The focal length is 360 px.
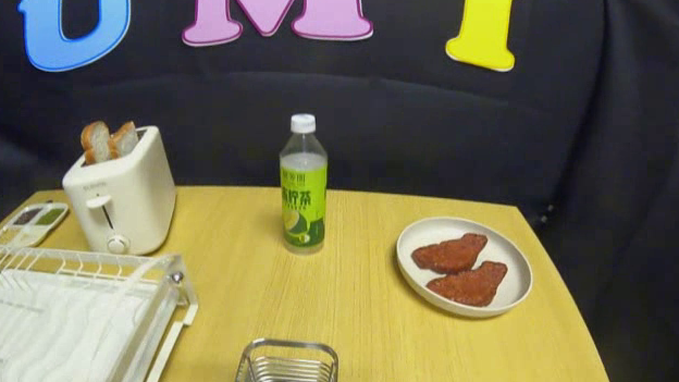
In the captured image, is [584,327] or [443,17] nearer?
[584,327]

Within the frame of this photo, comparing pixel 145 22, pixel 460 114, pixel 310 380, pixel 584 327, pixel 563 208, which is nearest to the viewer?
pixel 310 380

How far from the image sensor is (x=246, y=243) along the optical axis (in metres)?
0.522

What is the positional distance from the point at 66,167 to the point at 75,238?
327mm

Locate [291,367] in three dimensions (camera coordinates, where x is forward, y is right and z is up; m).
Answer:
(0.275, -0.041, -0.176)

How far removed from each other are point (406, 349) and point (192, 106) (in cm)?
63.0

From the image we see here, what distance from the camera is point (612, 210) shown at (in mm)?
679

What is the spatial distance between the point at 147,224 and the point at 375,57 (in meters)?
0.526

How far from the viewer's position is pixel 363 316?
39.2cm

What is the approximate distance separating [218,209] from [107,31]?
51.0 centimetres

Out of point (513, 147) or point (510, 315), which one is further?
point (513, 147)

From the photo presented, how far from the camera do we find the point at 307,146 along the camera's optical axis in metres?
0.441

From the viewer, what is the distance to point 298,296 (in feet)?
1.383

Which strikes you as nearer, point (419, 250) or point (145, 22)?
point (419, 250)

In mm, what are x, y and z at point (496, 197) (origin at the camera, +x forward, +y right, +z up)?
(831, 389, -1)

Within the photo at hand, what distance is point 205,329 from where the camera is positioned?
362mm

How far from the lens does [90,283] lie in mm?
388

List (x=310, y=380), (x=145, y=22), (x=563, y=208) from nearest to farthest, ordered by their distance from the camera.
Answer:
(x=310, y=380)
(x=145, y=22)
(x=563, y=208)

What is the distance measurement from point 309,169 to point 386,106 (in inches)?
13.21

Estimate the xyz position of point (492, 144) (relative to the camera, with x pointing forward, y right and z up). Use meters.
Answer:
(0.759, 0.344, 0.137)

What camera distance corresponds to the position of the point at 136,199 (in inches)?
17.28

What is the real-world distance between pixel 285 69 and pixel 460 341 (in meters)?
0.596

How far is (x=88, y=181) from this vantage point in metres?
0.393
